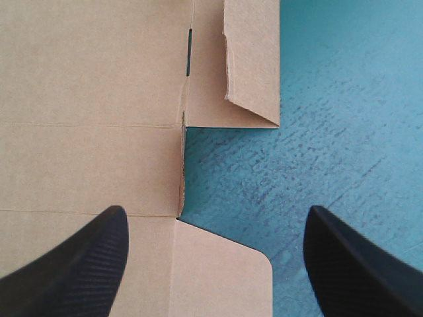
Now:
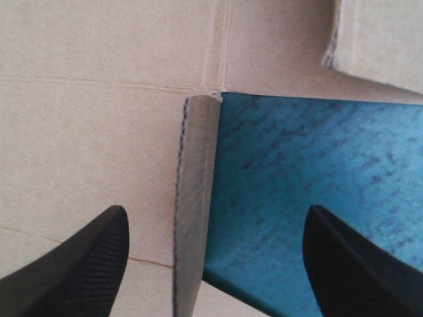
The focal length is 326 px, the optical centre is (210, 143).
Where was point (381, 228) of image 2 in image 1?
[261, 182]
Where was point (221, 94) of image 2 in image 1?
[186, 127]
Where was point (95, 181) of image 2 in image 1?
[115, 176]
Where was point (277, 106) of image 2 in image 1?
[212, 132]
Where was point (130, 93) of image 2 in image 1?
[137, 129]
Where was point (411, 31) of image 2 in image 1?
[255, 95]
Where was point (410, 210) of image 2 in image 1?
[272, 173]
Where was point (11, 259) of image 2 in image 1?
[54, 232]
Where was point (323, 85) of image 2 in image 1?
[232, 122]
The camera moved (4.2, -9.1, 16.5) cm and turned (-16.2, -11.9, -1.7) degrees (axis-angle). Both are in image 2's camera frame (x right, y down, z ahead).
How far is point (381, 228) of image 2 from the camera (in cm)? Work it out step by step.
Same point in image 1: (261, 182)
Lens distortion: small
With the camera's turn undone = (261, 182) rotated by (16.2, 11.9, 1.7) degrees = (335, 91)
Disparity in y = 91 - 228 = -137 px
Pixels from centre = 91 - 143 = -52 px
Depth = (focal length * move down - pixels from centre * move ahead) / disparity = (326 * (-9.1) - (-52) * 16.5) / (-137) = (-2966.6 - (-858)) / (-137) = -2108.6 / (-137) = 15.4 cm
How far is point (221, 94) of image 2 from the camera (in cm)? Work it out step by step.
Same point in image 1: (186, 127)
Lens distortion: small
With the camera's turn undone = (186, 127) rotated by (16.2, 11.9, 1.7) degrees = (257, 30)
Disparity in y = 30 - 94 = -64 px
Pixels from centre = 30 - 143 = -113 px
Depth = (focal length * move down - pixels from centre * move ahead) / disparity = (326 * (-9.1) - (-113) * 16.5) / (-64) = (-2966.6 - (-1864.5)) / (-64) = -1102.1 / (-64) = 17.2 cm
